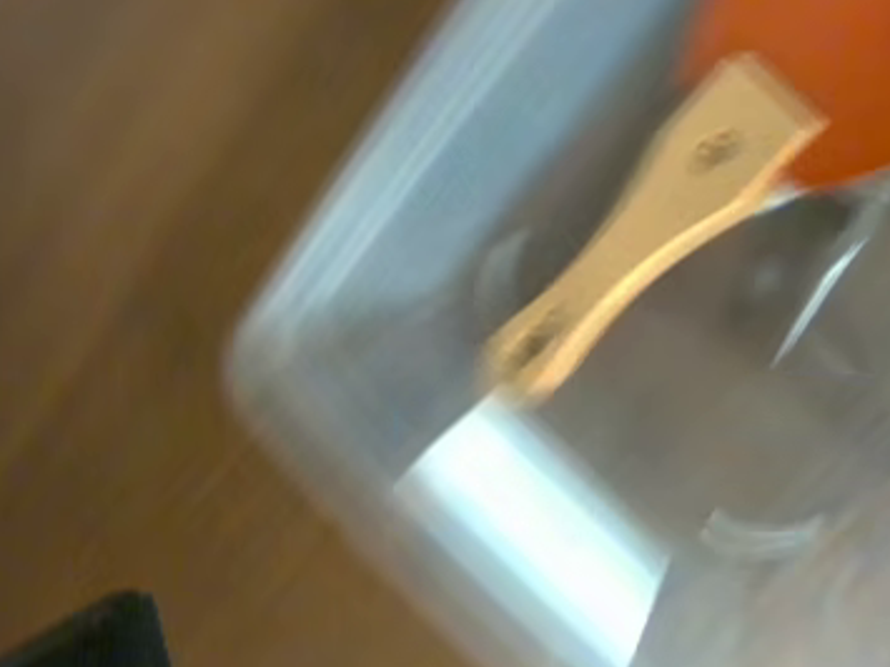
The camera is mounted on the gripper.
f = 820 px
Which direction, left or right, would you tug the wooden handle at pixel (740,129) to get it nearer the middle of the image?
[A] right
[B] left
B
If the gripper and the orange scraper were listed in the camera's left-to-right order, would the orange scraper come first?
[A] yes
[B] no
B
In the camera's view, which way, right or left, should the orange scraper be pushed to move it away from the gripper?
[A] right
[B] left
A
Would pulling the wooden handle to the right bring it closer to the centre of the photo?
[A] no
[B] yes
A
